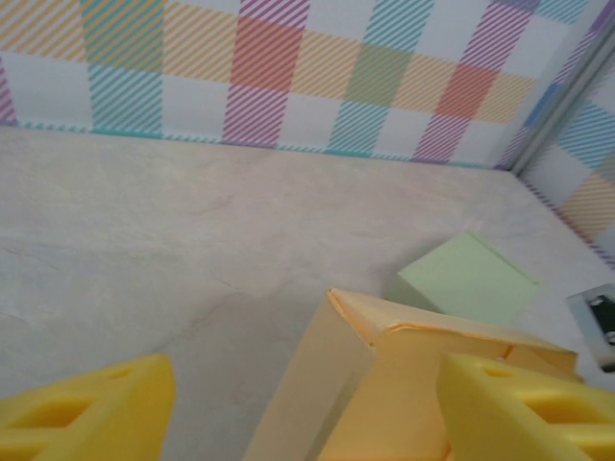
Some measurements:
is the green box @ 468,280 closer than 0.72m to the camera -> Yes
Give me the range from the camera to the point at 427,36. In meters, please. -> 0.549
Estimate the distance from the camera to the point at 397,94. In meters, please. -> 0.603
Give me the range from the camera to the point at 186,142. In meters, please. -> 0.528
